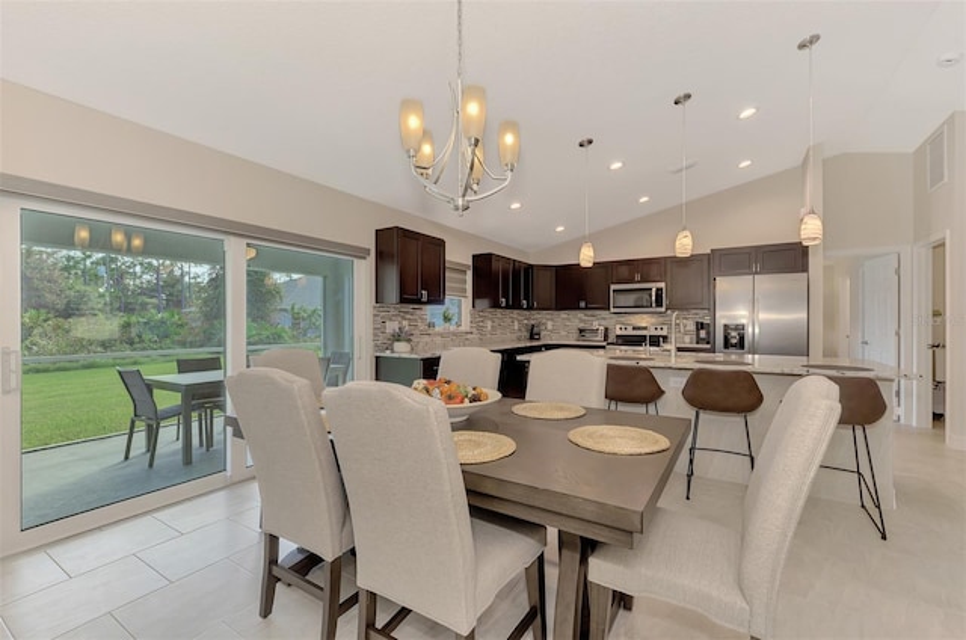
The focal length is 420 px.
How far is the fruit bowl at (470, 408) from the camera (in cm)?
179.8
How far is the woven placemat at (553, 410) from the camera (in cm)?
213.5
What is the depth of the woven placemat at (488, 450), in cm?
154.6
